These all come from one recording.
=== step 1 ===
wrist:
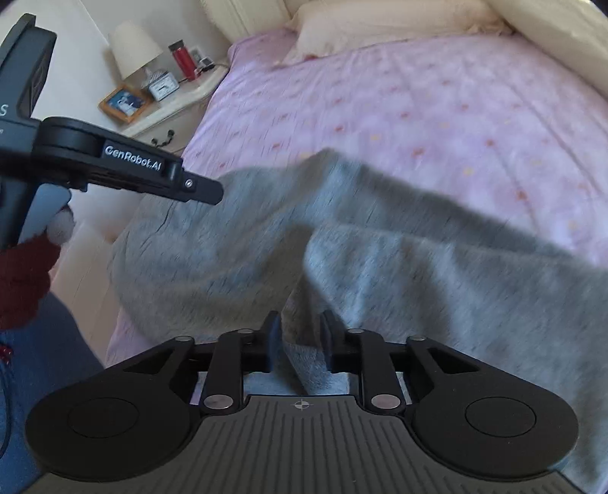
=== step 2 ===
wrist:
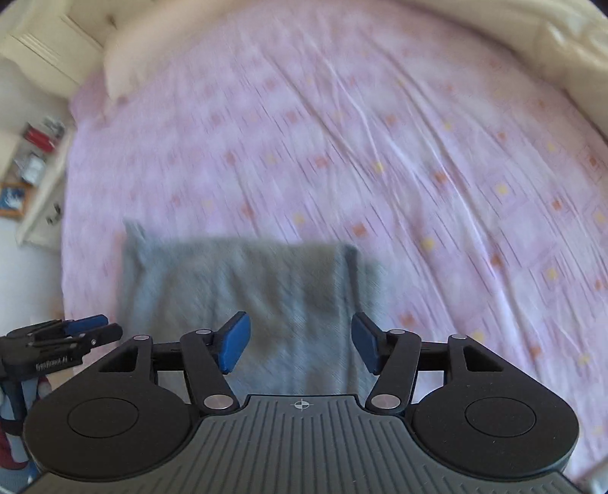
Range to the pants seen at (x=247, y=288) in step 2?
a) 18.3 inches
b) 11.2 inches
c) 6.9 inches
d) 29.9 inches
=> b) 11.2 inches
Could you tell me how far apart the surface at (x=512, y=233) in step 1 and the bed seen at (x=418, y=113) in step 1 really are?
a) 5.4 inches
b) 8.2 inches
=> b) 8.2 inches
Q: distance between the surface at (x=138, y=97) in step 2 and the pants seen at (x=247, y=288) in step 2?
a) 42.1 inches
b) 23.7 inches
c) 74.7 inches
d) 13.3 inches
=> b) 23.7 inches
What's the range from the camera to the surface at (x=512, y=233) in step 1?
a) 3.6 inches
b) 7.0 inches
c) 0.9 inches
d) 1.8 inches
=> b) 7.0 inches
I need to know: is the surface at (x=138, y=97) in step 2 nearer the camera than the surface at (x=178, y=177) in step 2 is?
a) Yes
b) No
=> b) No
